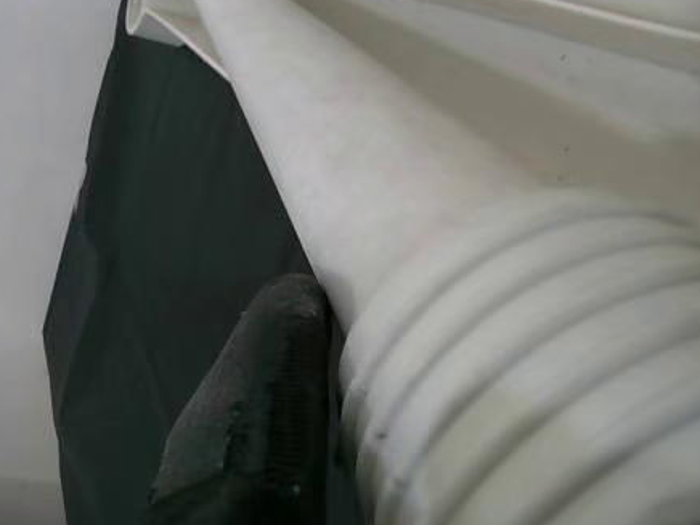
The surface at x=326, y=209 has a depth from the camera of 9.3 centimetres.
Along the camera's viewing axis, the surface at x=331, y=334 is 7.9 centimetres out.
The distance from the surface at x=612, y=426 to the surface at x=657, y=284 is 2.1 centimetres.
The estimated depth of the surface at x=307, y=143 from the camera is 10.3 centimetres.
